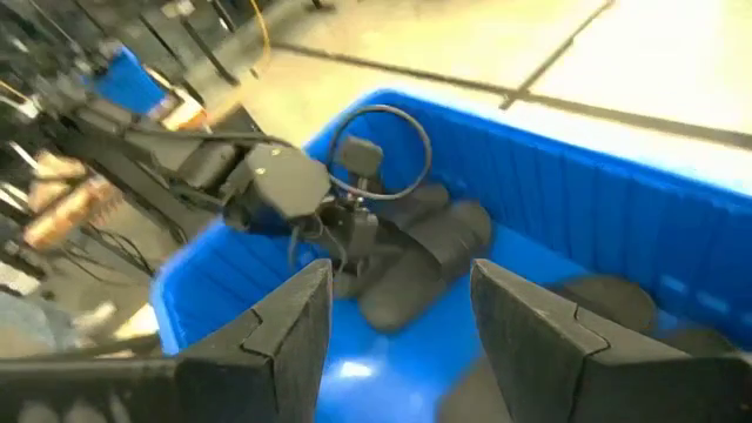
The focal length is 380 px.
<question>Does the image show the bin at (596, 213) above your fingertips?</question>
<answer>yes</answer>
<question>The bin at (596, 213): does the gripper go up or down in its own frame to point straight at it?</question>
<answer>down</answer>
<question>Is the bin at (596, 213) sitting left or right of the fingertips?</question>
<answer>right</answer>
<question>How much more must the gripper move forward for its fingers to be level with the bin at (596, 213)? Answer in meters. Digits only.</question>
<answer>0.269</answer>
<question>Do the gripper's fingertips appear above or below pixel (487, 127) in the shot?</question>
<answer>below</answer>
